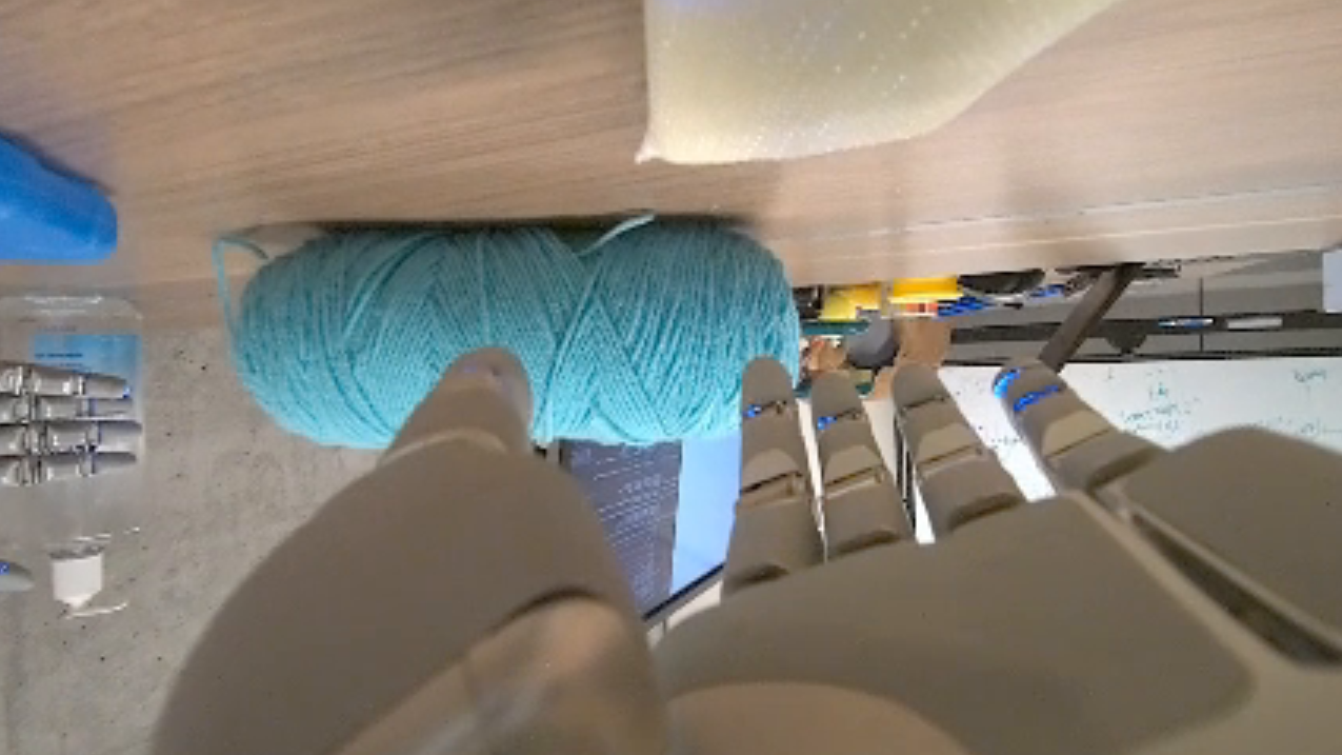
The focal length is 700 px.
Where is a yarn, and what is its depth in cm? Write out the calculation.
Pixel: (636, 314)
Edge pixels: (235, 343), (797, 329)
Apparent span = √((797 - 235)² + (343 - 329)²) = 562 px
Physical span ≈ 26.6 cm
Distance = focal length · physical span / apparent span = 700 · 26.6 / 562 = 33.1 cm
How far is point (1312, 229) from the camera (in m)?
0.441
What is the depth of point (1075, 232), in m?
0.423
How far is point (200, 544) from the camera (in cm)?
104.0
